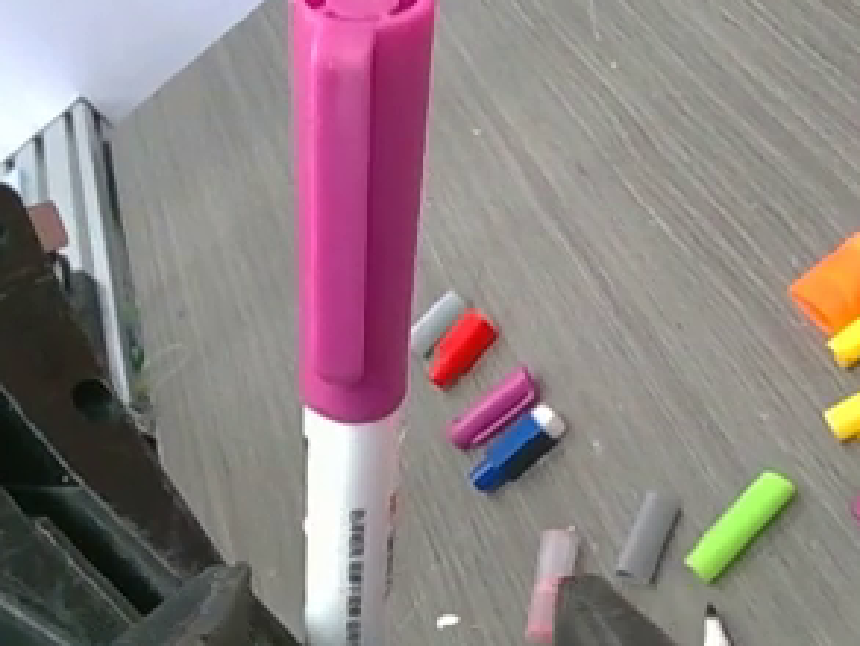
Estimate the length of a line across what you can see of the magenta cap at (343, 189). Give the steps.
Physical size ≈ 1.1 cm
Endpoints: (297, 189), (421, 189)
Size in the image = 421 - 297 = 124 px
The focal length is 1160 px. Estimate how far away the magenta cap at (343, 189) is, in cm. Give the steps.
Distance from the camera = focal length × physical size / size in the image = 1160 × 1.1 / 124 = 10.3 cm
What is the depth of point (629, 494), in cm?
41.0
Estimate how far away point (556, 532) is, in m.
0.41
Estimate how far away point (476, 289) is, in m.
0.51
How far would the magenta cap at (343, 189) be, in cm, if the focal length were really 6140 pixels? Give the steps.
Distance from the camera = focal length × physical size / size in the image = 6140 × 1.1 / 124 = 54.5 cm
